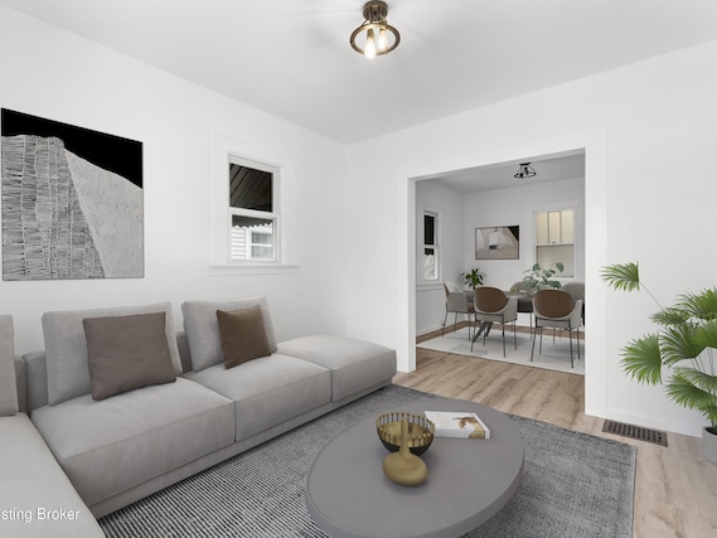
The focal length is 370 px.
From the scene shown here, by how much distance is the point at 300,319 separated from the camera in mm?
4201

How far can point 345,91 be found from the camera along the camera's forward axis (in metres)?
3.37

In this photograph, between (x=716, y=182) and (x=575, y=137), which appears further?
(x=575, y=137)

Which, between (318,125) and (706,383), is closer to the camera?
(706,383)

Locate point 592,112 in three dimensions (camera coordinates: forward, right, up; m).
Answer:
(3.15, 1.93, 1.29)

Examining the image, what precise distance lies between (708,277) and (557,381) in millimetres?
1702

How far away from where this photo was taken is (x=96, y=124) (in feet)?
8.45

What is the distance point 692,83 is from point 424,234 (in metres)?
4.31

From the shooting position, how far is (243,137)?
3607 millimetres

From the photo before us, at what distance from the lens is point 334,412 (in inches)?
118

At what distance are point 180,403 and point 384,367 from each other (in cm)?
185

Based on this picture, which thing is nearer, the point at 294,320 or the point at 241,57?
the point at 241,57

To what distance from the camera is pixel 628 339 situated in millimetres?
2981

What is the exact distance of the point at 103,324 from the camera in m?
2.14

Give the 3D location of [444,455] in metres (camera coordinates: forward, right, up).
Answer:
(1.64, 0.37, -0.82)

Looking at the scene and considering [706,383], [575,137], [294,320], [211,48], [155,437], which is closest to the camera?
[155,437]

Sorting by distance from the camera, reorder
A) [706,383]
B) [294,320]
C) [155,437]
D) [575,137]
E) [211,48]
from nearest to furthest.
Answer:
[155,437]
[706,383]
[211,48]
[575,137]
[294,320]

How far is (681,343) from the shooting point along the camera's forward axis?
2.40 meters

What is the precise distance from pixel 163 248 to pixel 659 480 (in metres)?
3.65

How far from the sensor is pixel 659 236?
2.88 meters

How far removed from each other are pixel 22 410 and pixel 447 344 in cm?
497

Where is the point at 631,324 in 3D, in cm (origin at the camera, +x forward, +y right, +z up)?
(297, 212, -43)

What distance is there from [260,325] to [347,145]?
2901 millimetres
